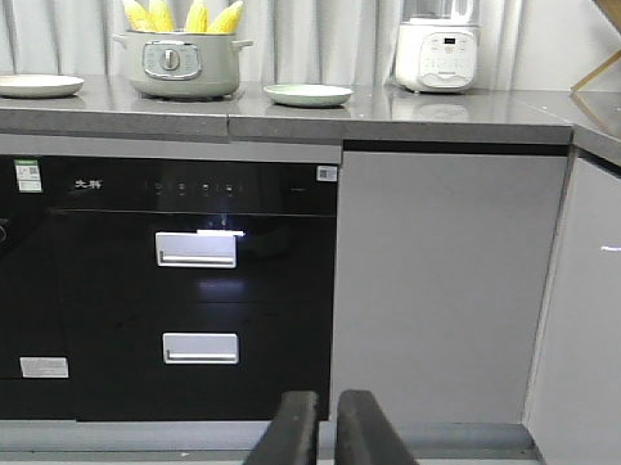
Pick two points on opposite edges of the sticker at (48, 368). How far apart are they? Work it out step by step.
Physical span ≈ 10.0 cm
Edges: (21, 368), (67, 368)
Span in the image = 67 - 21 = 46 px
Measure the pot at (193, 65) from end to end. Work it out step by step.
Physical span ≈ 23.3 cm
Edges: (127, 64), (239, 66)
Span in the image = sqrt((239 - 127)^2 + (66 - 64)^2) = 112 px
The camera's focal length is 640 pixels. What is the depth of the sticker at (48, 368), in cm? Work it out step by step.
Depth = focal length * physical span / span in the image = 640 * 10.0 / 46 = 139.1 cm
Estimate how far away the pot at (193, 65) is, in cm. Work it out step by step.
Depth = focal length * physical span / span in the image = 640 * 23.3 / 112 = 133.1 cm
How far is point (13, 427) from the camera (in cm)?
150.2
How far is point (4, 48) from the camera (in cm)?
176.4
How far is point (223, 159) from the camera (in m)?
1.268
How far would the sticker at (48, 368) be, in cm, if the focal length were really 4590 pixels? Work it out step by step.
Depth = focal length * physical span / span in the image = 4590 * 10.0 / 46 = 997.8 cm
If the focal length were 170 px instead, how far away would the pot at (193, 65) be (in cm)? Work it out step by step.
Depth = focal length * physical span / span in the image = 170 * 23.3 / 112 = 35.4 cm
